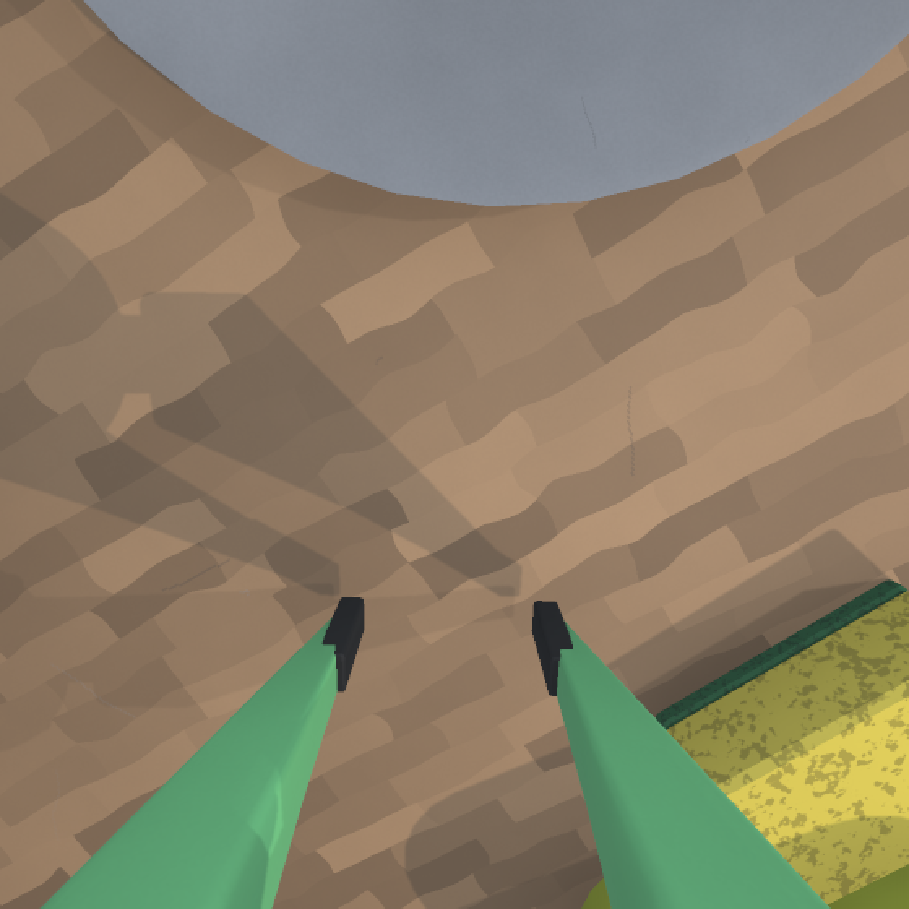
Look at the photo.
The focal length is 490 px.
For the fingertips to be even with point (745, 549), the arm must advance 1.2 cm.
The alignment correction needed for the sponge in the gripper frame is 9.8 cm to the right and 2.5 cm down.
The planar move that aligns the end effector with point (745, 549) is 9.2 cm to the right and 1.5 cm up.
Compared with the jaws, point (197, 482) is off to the left.
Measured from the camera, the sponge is 12.9 cm away.
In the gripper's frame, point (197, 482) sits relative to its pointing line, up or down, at 3.8 cm up.
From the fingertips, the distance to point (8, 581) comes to 13.6 cm.
